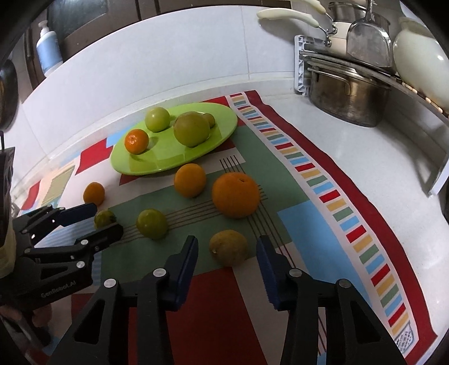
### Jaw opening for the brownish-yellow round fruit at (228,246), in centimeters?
Close to 2.7 centimeters.

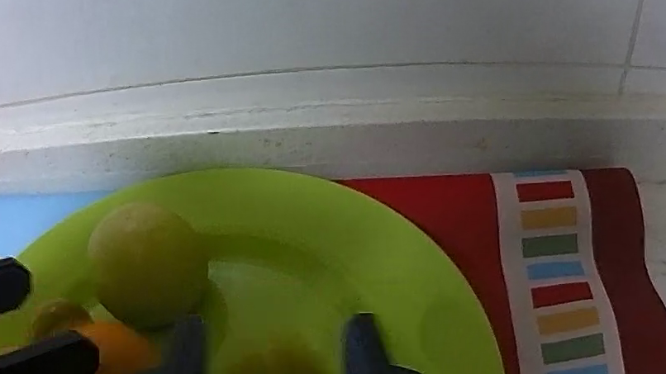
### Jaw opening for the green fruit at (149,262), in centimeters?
Close to 4.5 centimeters.

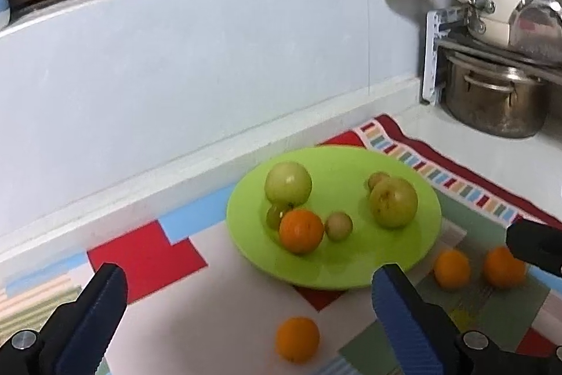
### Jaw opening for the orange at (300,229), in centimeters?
Close to 4.0 centimeters.

